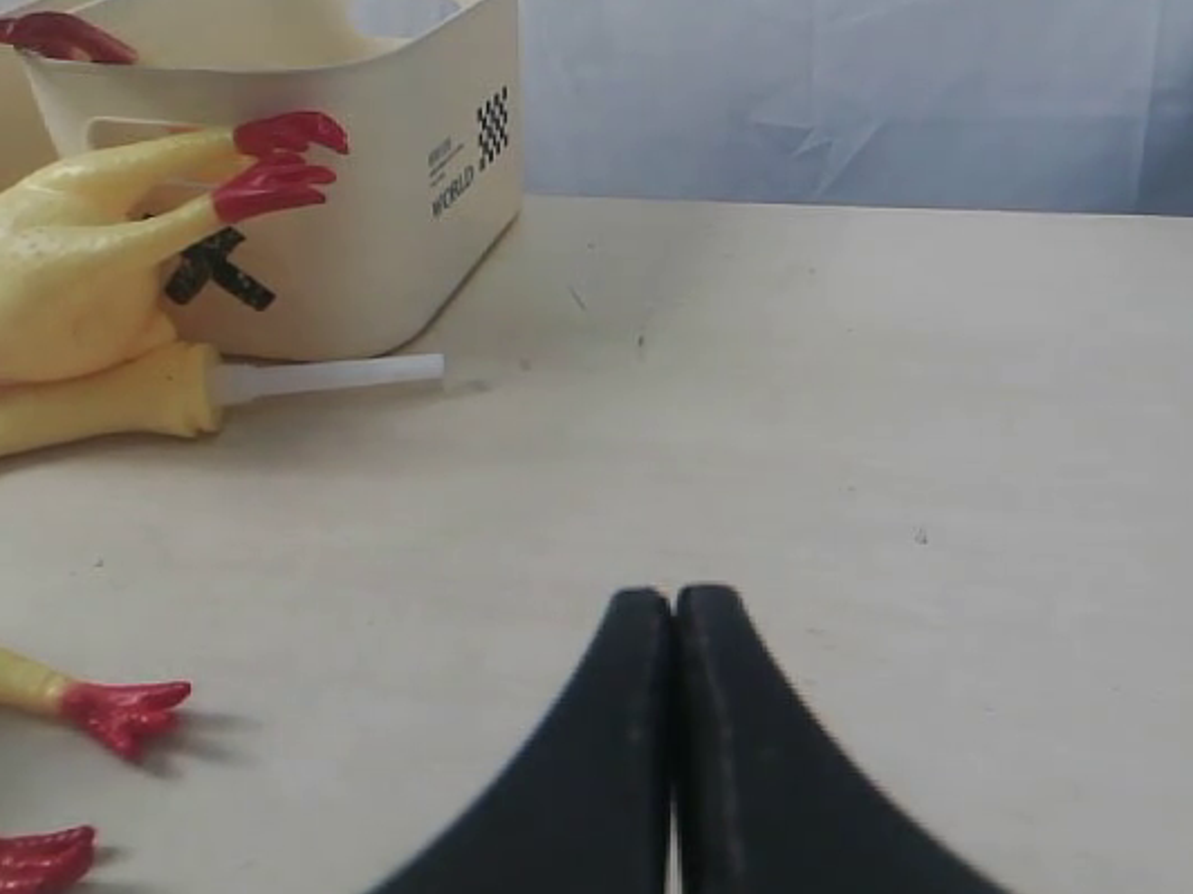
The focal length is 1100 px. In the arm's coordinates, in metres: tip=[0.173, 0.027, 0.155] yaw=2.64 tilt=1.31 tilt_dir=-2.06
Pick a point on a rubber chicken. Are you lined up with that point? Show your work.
Rubber chicken: pixel (7, 872)
Where the gripper would land if lowered vertically: below the image
Error right in the image ~ -0.173 m
Error up in the image ~ 0.082 m
Image right, in the arm's axes = (cos(yaw), sin(yaw)) = (cos(2.64), sin(2.64)) = (-0.877, 0.481)
Image up, in the arm's axes = (-sin(yaw), cos(yaw)) = (-0.481, -0.877)
Move = error right * image right + error up * image up = -0.173 * (-0.877, 0.481) + 0.082 * (-0.481, -0.877) = (0.112, -0.155) m
Goal = tip + move = (0.173, 0.027) + (0.112, -0.155) = (0.285, -0.128) m
Length of the move = sqrt(0.112**2 + (-0.155)**2) = 0.191 m
Lined up (within 0.02 m)? 0.191 >= 0.02, so no
